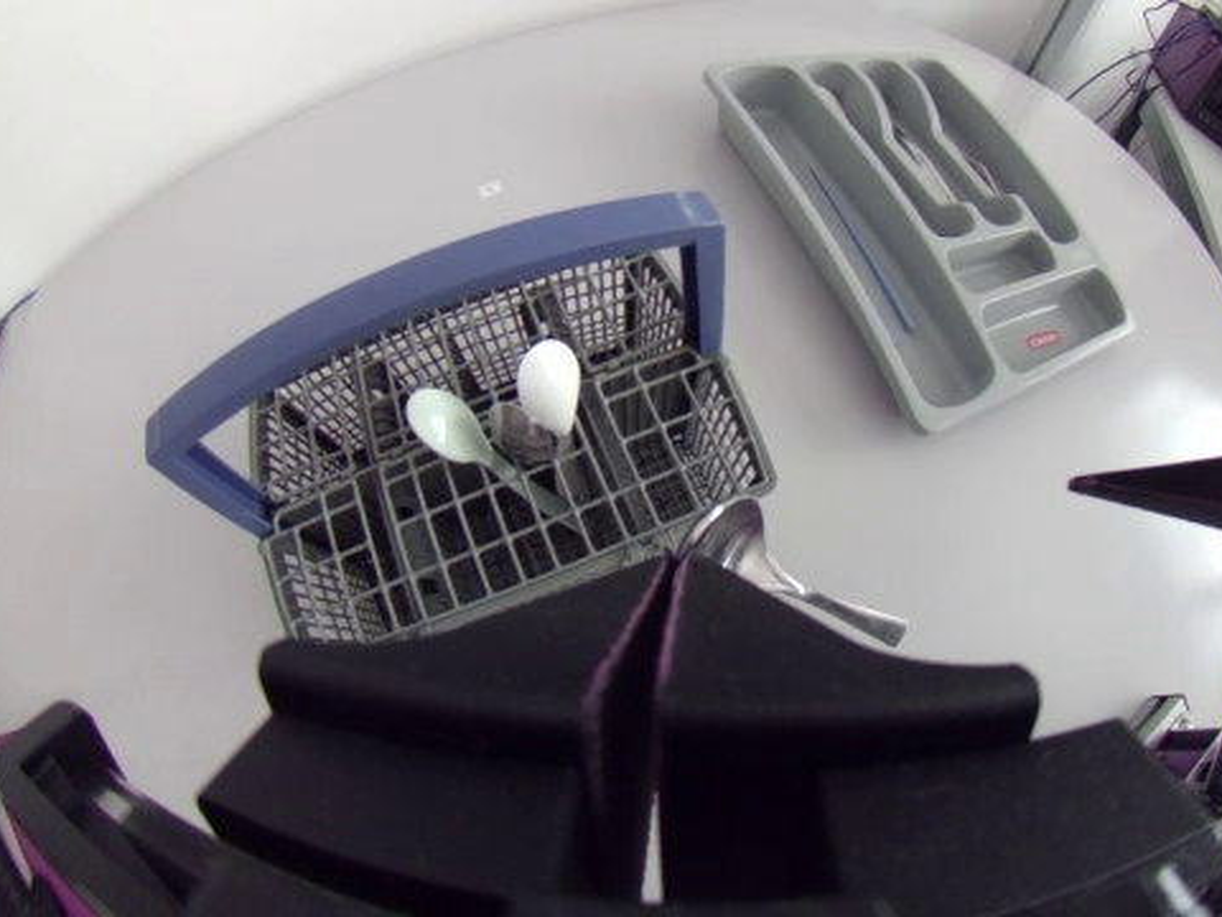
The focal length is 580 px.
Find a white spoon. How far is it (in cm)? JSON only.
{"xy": [548, 373], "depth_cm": 19.9}
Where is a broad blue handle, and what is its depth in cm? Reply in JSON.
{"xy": [535, 245], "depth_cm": 15.2}
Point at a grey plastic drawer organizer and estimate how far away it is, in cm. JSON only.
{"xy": [950, 250], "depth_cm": 39.7}
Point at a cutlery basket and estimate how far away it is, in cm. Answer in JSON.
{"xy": [411, 543], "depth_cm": 20.8}
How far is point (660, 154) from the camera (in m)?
0.468
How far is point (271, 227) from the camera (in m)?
0.408
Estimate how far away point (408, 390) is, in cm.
23.3
